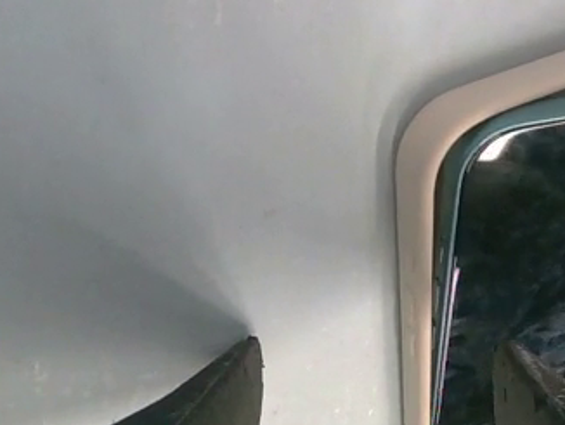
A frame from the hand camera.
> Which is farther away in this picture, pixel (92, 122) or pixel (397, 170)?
pixel (397, 170)
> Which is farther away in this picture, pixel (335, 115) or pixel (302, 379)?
pixel (302, 379)
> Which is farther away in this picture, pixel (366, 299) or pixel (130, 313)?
pixel (366, 299)
